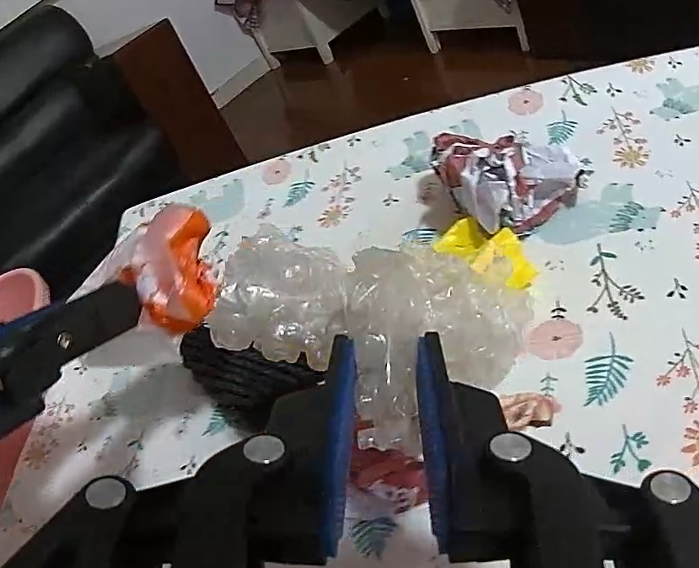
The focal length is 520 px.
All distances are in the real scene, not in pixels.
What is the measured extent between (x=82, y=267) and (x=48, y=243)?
112 mm

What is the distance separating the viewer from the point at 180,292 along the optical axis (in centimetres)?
17.2

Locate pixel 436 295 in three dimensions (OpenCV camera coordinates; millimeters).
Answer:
(23, 3, 138)

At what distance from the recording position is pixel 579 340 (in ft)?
0.654

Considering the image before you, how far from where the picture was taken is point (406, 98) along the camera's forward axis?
4.892 feet

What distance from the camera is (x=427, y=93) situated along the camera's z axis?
1454 millimetres

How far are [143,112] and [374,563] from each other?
1.257 meters

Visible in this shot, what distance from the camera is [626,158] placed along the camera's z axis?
9.94 inches

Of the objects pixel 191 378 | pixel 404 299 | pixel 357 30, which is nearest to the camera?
pixel 404 299

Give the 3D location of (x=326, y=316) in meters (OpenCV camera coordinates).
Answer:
(-0.006, 0.008, 0.131)

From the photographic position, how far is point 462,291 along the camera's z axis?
0.142 meters

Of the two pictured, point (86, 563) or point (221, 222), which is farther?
point (221, 222)

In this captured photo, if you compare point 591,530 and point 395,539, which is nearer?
point 591,530

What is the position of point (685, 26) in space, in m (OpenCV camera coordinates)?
(0.773, -0.577, 0.904)

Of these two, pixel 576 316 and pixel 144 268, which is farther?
pixel 576 316

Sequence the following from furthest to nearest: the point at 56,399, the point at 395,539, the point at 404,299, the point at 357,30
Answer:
the point at 357,30, the point at 56,399, the point at 395,539, the point at 404,299

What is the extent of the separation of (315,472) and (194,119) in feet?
4.385

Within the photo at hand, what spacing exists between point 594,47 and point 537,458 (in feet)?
4.650

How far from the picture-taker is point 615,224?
22.9 centimetres

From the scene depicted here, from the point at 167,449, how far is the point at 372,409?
16.8 centimetres

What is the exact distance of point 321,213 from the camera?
1.101 feet

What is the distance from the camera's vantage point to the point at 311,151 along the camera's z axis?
0.371 metres

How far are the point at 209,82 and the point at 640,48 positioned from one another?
1.682 meters
